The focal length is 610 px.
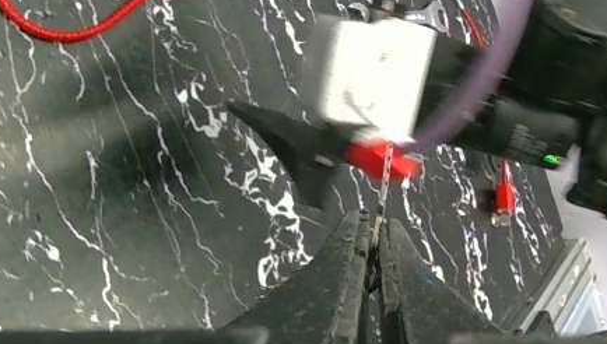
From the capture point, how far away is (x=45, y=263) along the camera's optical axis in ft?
1.110

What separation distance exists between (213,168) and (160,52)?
0.084 m

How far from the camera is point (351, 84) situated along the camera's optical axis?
0.230m

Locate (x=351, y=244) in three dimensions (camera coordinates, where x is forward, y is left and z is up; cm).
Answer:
(11.9, -1.0, -1.4)

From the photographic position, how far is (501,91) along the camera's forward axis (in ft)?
0.974

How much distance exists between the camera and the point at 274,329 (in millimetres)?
80

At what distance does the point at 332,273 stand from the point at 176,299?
303 millimetres

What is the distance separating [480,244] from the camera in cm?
66.8

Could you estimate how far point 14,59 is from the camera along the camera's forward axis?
344 millimetres

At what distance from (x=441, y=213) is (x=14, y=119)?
1.356 ft

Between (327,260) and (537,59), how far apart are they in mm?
194

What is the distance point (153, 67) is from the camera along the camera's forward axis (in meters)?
0.404

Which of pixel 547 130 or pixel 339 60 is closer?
pixel 339 60

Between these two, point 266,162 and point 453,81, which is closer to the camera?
point 453,81

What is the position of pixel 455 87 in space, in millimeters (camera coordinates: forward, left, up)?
(301, -78, 43)

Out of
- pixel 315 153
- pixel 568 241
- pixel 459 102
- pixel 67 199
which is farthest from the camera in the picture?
pixel 568 241

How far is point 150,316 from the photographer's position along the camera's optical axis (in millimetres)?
375
